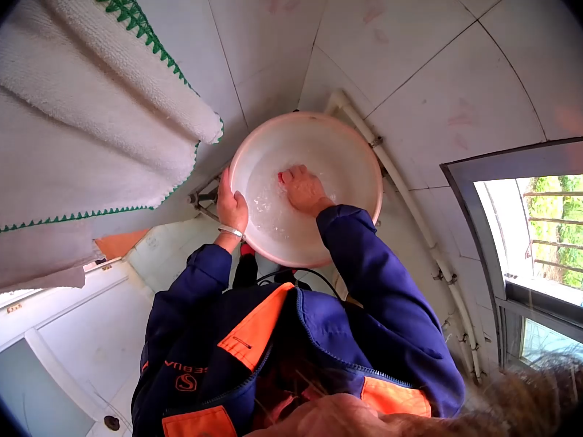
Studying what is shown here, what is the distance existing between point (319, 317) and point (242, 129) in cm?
53.7

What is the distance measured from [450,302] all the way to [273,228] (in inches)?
25.31

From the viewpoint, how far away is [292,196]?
20.70 inches

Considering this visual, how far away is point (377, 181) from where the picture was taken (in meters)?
0.466

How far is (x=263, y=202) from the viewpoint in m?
0.543

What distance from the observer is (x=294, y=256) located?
1.681 ft

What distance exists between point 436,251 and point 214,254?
0.520 m

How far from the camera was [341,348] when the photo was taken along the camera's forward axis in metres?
0.214

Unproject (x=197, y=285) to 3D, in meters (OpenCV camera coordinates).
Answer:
(-0.168, 0.120, 0.365)

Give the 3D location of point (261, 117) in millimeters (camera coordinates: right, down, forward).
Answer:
(-91, -303, 627)

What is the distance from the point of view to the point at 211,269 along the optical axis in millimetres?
379

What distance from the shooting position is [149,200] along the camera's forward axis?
35.5cm

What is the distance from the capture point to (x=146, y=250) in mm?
1231

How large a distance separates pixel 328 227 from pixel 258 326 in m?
0.279

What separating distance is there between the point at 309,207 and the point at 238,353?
0.382 metres

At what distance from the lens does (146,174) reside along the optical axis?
27.9 cm

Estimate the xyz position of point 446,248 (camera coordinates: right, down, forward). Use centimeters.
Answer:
(38.9, 7.8, 46.3)
